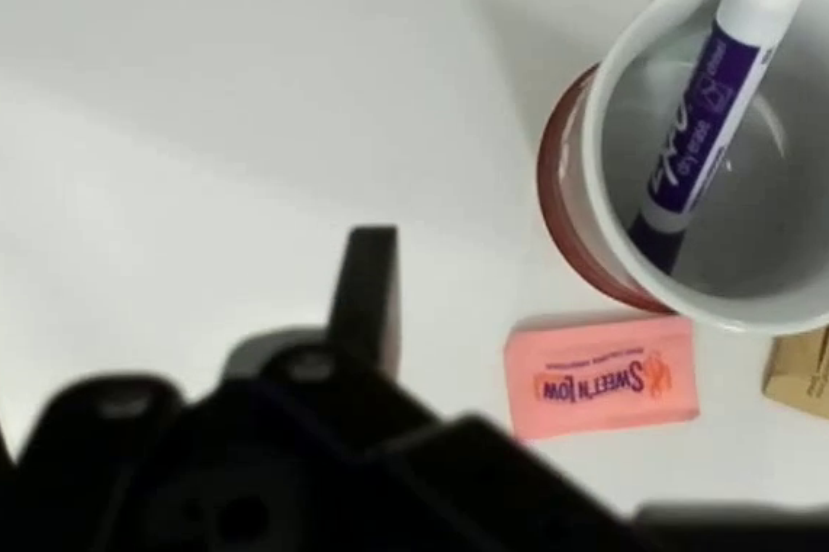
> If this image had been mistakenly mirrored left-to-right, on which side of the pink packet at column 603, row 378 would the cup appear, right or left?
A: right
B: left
B
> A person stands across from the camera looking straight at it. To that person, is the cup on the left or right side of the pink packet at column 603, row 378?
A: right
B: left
B
